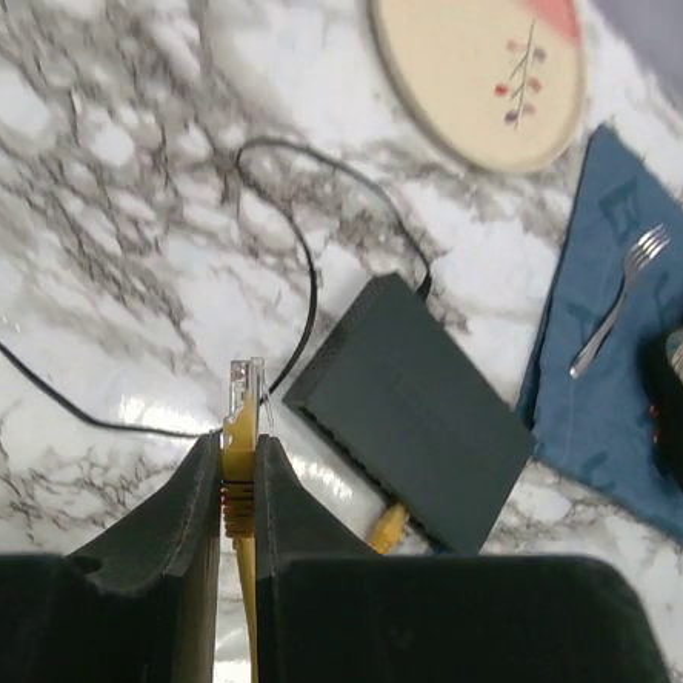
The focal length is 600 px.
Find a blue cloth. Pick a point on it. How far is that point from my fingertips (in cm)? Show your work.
Where the fingertips would meet: pixel (245, 452), depth ≈ 14.9 cm
Blue cloth: pixel (591, 422), depth ≈ 45.3 cm
Forward = object depth - fingertip depth = 45.3 - 14.9 = 30.4 cm
Right of the fingertips ≈ 24.9 cm
Down from the fingertips ≈ 1.6 cm
Straight-line distance = √(forward² + right² + down²) = √(30.4² + 24.9² + 1.6²) = 39.3 cm
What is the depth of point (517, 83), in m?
0.435
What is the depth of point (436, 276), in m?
0.396
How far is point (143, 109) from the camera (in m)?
0.304
